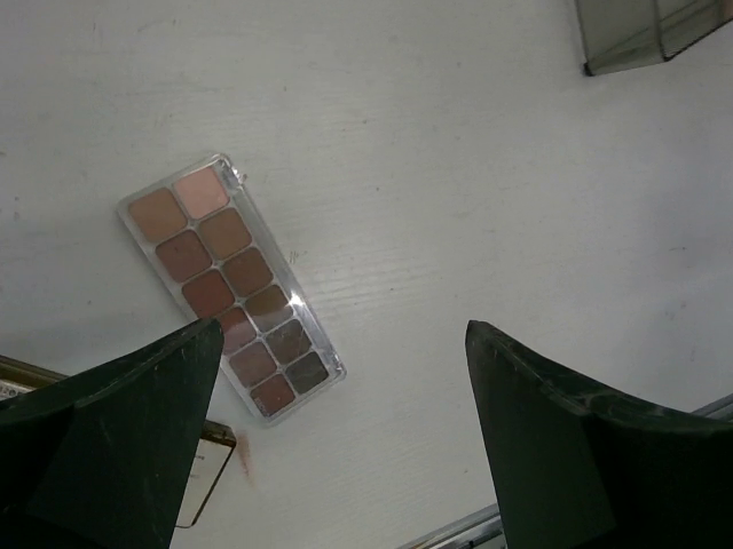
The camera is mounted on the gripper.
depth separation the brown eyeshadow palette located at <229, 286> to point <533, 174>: 64 mm
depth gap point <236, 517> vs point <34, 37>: 71 mm
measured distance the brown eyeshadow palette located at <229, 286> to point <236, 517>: 129 mm
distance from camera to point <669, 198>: 333 mm
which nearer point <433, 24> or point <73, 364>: point <73, 364>
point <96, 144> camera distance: 185 mm
